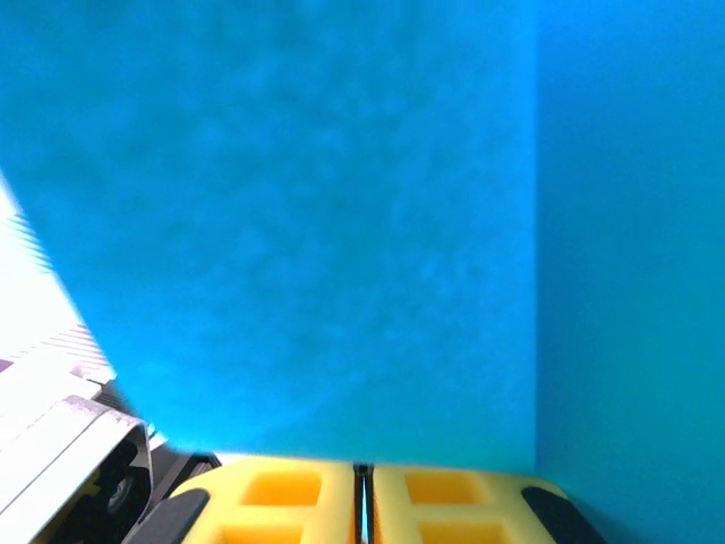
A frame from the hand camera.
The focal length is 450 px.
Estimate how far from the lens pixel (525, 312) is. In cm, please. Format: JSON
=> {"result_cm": 5.5}
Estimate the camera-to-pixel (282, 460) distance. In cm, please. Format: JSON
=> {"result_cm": 7.0}
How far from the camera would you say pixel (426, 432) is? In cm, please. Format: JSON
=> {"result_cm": 6.5}
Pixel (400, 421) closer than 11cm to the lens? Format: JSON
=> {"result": true}
